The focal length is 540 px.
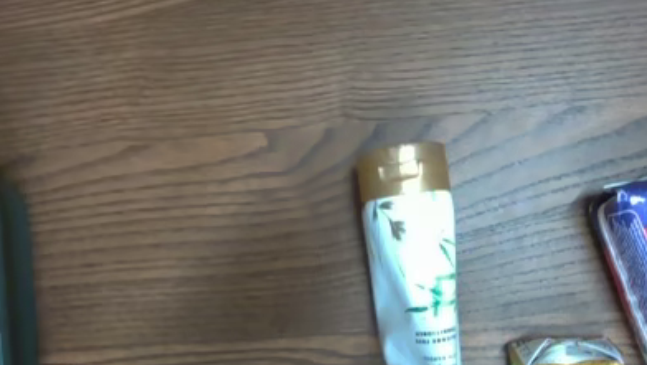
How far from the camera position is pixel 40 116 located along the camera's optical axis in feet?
1.154

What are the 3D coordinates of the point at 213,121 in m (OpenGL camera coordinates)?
(-0.065, 0.036, -0.333)

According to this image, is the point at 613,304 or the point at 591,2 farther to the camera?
the point at 591,2

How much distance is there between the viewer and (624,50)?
0.983ft

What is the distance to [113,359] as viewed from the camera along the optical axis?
0.327 m

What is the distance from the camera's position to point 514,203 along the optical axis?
0.983 feet

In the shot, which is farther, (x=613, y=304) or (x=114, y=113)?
(x=114, y=113)

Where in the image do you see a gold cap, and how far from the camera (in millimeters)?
[401, 172], 265 millimeters

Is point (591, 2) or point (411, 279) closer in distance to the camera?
point (411, 279)

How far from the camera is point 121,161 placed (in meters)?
0.340

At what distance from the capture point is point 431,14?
320 mm

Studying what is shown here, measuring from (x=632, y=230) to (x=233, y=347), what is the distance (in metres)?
0.226

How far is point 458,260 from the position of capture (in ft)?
0.987

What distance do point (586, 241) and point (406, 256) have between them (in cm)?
11.4

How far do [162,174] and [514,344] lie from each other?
227 mm

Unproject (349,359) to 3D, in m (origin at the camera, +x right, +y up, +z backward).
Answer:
(0.015, -0.102, -0.304)

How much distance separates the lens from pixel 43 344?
1.098 ft

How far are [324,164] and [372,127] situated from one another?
35mm
